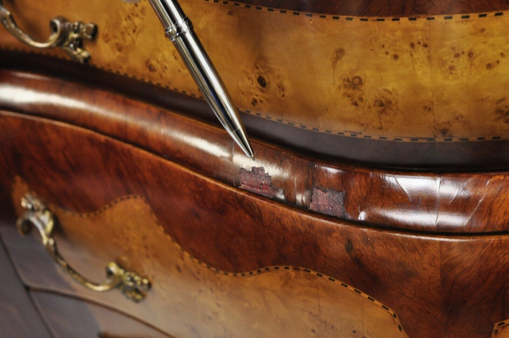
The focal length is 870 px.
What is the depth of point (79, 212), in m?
0.470
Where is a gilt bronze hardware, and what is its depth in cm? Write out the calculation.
Pixel: (112, 269)
Edge pixels: (22, 206), (142, 299)
Size in the image = √((142 − 22)² + (299 − 206)²) = 152 px
Physical size ≈ 8.3 cm
Distance = focal length × physical size / size in the image = 870 × 8.3 / 152 = 47.5 cm
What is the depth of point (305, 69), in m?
0.363
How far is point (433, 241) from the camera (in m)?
0.350
